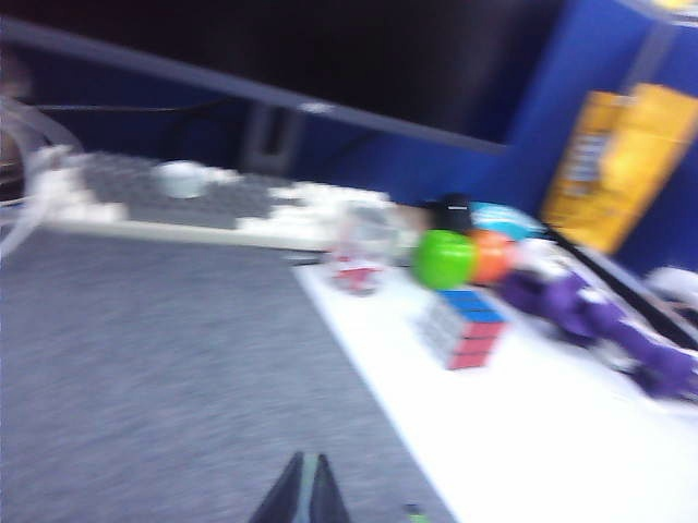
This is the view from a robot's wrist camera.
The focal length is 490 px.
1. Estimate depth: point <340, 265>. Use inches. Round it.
Approximately 21 inches.
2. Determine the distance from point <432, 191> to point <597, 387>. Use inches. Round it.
Approximately 17 inches.
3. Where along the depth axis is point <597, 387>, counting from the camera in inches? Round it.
Approximately 21 inches.
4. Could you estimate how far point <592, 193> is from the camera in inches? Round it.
Approximately 33 inches.
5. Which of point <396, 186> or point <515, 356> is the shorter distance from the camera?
Point <515, 356>.
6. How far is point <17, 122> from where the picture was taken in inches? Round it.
Approximately 20 inches.
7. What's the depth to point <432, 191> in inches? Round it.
Approximately 34 inches.
